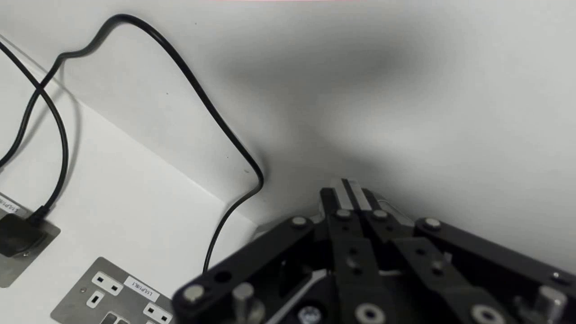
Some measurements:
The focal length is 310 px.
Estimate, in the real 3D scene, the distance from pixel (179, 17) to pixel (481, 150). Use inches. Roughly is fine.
9 inches
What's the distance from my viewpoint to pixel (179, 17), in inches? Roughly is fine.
9 inches
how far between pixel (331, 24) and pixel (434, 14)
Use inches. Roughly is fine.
2 inches
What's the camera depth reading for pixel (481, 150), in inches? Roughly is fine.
8 inches
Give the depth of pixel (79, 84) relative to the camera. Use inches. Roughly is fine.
17 inches
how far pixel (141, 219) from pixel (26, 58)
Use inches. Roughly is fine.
11 inches
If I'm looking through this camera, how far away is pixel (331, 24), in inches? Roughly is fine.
7 inches
